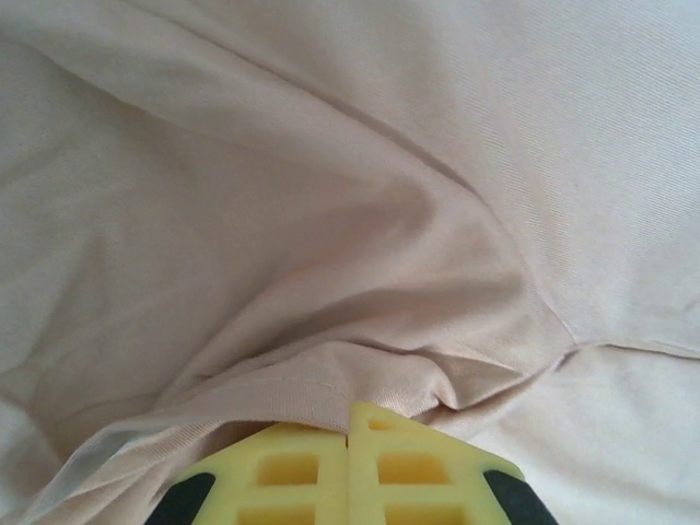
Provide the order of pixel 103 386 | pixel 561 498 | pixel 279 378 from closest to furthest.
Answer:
pixel 279 378 < pixel 103 386 < pixel 561 498

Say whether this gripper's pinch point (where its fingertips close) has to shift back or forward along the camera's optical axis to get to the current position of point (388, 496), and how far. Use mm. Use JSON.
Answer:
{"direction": "back", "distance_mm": 35}

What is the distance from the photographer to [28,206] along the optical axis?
0.092 meters

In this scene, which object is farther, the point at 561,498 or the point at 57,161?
the point at 561,498

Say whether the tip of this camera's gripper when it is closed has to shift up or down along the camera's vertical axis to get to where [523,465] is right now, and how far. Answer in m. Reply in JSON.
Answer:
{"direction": "down", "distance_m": 0.038}

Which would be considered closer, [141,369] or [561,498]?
[141,369]

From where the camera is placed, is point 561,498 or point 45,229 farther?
point 561,498

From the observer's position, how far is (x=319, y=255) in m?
0.106

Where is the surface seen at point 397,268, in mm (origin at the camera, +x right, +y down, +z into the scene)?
(13, 1, 105)

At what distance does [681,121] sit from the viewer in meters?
0.124

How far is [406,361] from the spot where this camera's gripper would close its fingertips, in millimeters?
23

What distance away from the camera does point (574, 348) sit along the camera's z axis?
14.3 centimetres

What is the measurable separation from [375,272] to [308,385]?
0.033m

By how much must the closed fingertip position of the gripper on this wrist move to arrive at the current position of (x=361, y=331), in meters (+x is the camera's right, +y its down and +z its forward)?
(0.004, -0.019, 0.012)

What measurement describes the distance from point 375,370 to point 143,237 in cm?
6.2

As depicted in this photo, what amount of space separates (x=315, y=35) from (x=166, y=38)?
31mm

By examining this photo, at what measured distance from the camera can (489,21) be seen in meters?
0.101

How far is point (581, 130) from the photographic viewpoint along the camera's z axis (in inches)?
4.61

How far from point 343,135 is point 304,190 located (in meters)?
0.016

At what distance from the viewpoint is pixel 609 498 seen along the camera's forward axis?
0.604 feet

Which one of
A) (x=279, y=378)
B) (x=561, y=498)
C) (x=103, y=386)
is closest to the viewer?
(x=279, y=378)

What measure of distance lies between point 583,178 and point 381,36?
0.071 m

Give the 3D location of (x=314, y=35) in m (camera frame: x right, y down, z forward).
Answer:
(-0.006, -0.050, 0.093)

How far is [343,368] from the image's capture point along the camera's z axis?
0.098 metres

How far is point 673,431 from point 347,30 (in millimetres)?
202

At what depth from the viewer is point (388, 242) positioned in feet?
0.340

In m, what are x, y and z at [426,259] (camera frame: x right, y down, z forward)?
(0.020, -0.001, 0.107)
